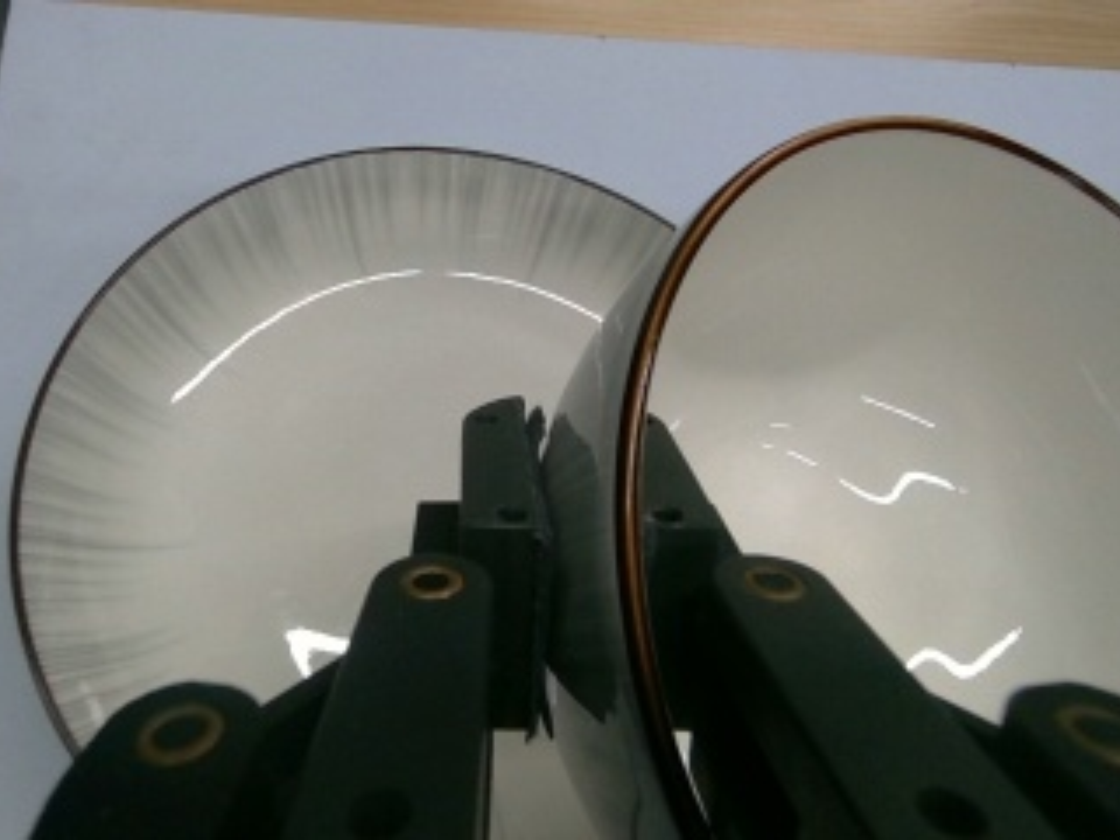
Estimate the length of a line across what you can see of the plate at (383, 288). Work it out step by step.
True span ≈ 15.8 cm
Edge pixels: (40, 683), (488, 154)
Span in pixels = √((488 - 40)² + (683 - 154)²) = 693 px
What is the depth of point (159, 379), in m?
0.17
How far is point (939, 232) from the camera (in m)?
0.10
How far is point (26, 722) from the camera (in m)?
0.15
